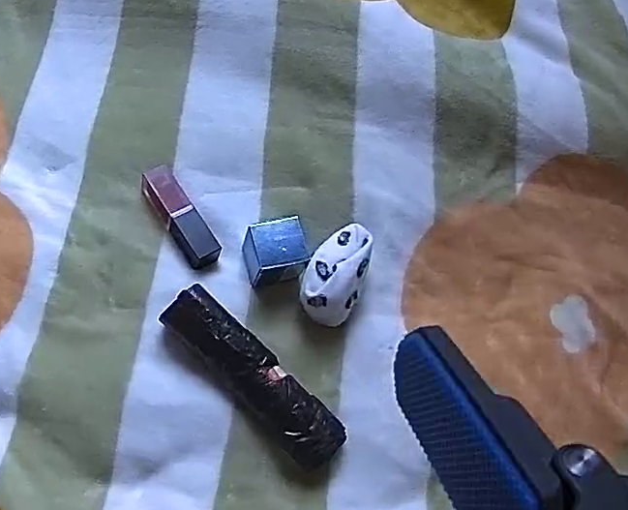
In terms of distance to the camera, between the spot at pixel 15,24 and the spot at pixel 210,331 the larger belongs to the spot at pixel 15,24.
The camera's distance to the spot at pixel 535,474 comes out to 8.2 centimetres.
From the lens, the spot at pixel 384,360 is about 41.7 centimetres away.
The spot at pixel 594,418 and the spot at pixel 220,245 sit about 31.6 centimetres from each other.
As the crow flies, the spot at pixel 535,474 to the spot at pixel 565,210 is 42.8 centimetres.
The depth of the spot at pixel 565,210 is 46.5 centimetres.
